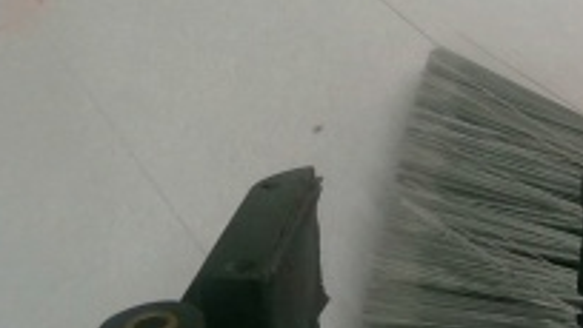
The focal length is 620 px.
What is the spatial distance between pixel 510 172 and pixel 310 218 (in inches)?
3.50

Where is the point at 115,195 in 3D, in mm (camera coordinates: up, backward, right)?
(-9, -175, -45)

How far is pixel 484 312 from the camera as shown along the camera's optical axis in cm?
14.1

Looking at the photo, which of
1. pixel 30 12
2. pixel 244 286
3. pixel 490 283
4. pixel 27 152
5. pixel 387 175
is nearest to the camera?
pixel 244 286

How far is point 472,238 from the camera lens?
15.2 cm

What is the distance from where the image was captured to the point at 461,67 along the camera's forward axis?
0.600 feet

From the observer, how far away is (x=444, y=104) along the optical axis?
17.6 cm

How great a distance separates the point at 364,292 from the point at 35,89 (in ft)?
0.39

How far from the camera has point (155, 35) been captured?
0.681ft

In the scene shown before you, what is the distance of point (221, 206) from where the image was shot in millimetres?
168

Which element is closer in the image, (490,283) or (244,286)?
(244,286)

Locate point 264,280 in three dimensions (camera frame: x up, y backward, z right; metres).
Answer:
(-0.013, -0.072, -0.003)

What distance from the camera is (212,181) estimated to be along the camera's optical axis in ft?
0.57

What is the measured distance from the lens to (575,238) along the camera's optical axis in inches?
5.84

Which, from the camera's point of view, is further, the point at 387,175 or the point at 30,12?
the point at 30,12

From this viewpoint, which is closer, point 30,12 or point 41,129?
point 41,129

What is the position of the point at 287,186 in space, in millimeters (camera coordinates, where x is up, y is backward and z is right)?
(-3, -95, 0)

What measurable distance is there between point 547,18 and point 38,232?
160 mm

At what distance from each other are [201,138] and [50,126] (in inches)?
1.75

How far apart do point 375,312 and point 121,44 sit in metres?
0.12

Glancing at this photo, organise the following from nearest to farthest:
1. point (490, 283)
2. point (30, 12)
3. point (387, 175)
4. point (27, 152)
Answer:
point (490, 283) < point (387, 175) < point (27, 152) < point (30, 12)

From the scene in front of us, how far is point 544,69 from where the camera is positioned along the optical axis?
0.18 m

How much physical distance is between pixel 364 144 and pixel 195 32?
70 mm
